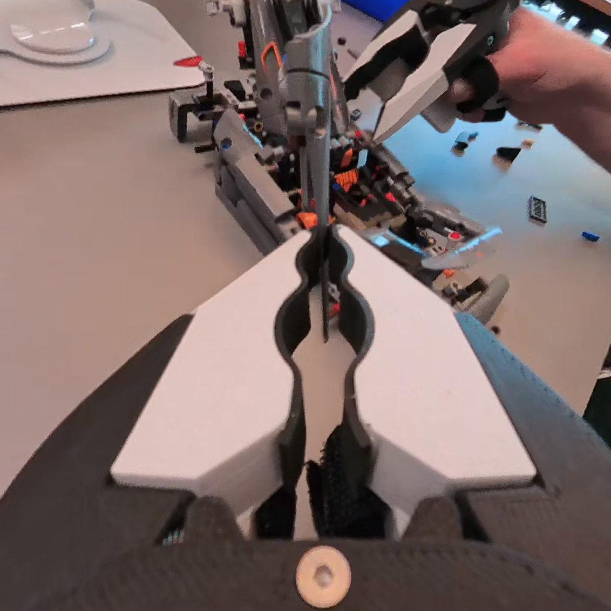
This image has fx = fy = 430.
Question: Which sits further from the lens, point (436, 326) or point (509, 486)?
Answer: Point (436, 326)

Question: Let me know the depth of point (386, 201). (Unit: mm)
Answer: 289 mm

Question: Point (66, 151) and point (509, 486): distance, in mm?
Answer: 341 mm

